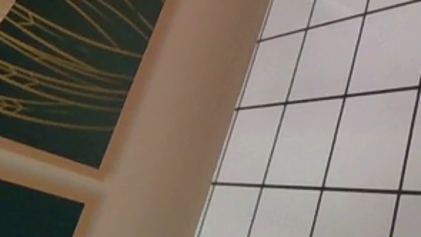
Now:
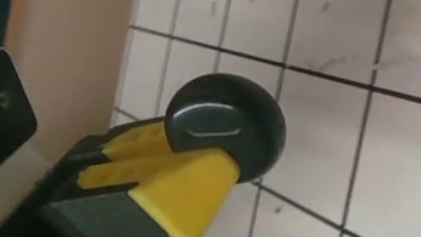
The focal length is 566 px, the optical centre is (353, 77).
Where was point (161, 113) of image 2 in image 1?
out of view
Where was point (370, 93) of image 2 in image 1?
out of view
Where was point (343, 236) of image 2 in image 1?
out of view
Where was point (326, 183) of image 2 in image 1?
out of view
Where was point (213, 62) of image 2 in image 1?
out of view
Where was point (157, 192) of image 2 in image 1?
out of view
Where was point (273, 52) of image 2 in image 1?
out of view
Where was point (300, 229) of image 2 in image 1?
out of view
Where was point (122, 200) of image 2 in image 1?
out of view
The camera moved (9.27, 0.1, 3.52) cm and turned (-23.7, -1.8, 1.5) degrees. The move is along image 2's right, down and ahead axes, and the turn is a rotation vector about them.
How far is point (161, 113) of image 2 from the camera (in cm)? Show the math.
Match in image 1: out of view, so can't triangulate
Estimated depth ≈ 59.3 cm
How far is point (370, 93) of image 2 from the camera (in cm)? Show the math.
Match in image 1: out of view, so can't triangulate
Estimated depth ≈ 38.8 cm
